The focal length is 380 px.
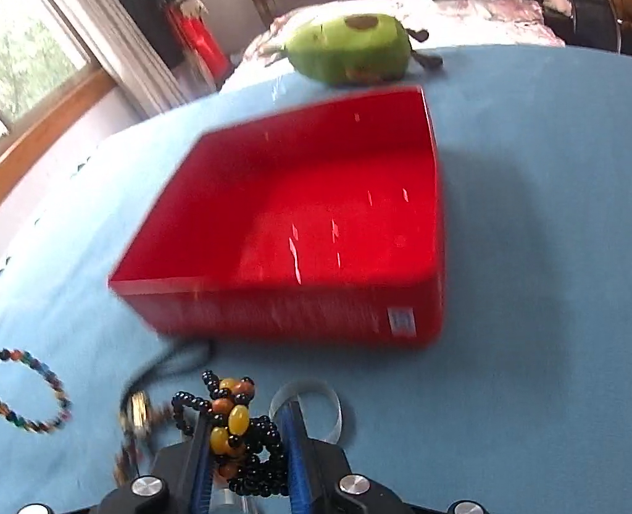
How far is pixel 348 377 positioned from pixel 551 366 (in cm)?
13.4

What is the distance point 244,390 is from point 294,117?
0.33 meters

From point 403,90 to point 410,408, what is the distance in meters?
0.27

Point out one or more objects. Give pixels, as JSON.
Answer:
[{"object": "bunched black strand", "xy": [243, 446]}]

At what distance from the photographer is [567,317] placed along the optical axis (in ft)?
0.70

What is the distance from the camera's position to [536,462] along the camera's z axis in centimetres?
16.3

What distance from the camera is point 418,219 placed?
0.31m

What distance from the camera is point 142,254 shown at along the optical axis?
0.31 metres

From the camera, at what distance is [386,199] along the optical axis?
0.34 meters

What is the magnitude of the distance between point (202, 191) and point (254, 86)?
0.38 meters

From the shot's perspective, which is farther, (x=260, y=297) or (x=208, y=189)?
(x=208, y=189)

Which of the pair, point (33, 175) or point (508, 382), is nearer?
point (508, 382)

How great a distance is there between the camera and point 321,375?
0.792 ft

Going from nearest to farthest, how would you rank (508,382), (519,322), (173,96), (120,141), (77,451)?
(508,382) < (519,322) < (77,451) < (120,141) < (173,96)

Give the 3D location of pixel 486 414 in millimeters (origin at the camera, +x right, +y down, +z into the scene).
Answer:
(103, 85, 192)

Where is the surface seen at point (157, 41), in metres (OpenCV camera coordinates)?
(-0.861, -1.337, 1.876)

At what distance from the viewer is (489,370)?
209 millimetres

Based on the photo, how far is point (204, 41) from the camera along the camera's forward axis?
2007 millimetres
